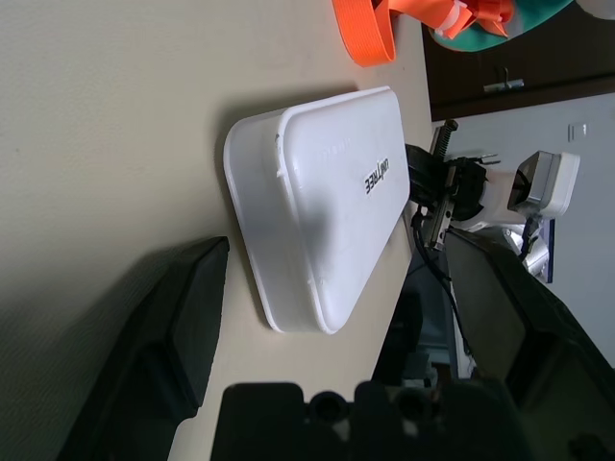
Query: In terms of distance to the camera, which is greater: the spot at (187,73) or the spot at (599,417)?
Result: spot at (187,73)
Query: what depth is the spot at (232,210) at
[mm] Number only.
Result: 155
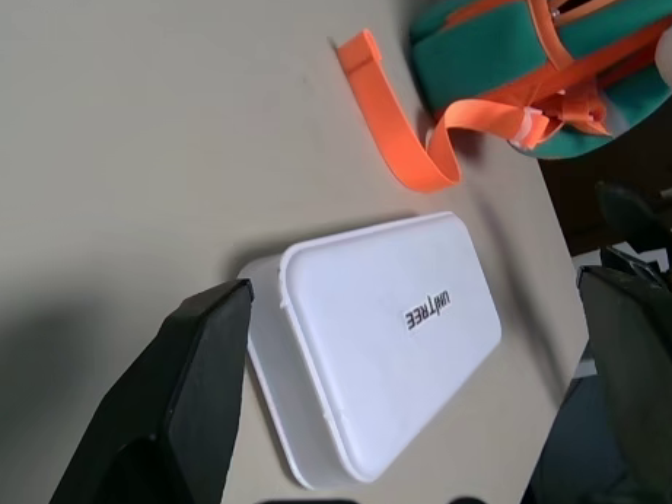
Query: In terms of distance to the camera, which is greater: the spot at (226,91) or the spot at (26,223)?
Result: spot at (226,91)
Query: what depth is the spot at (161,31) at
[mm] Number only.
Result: 220
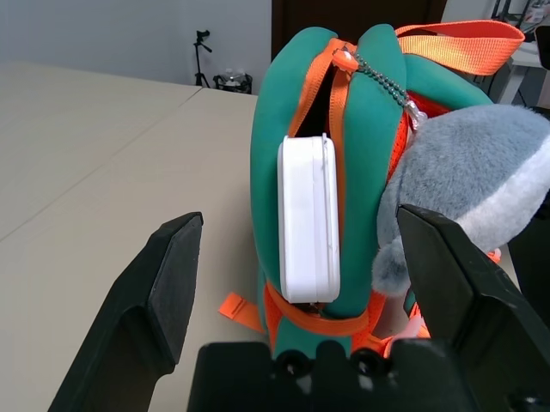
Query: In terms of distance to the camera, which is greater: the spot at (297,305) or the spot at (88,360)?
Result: spot at (297,305)
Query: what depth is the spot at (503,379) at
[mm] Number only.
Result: 70
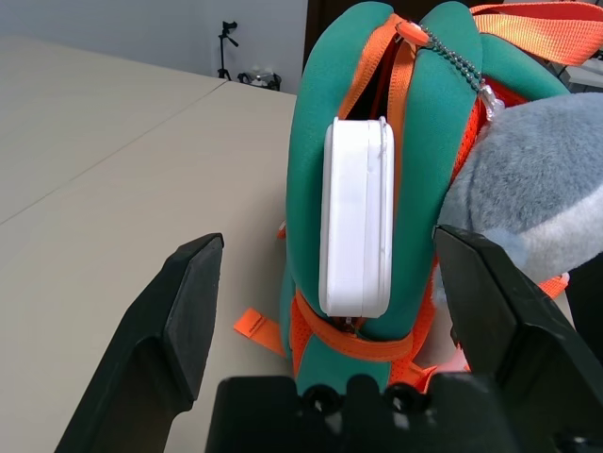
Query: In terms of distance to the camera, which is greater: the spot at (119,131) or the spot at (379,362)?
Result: spot at (119,131)
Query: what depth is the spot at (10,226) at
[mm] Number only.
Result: 383
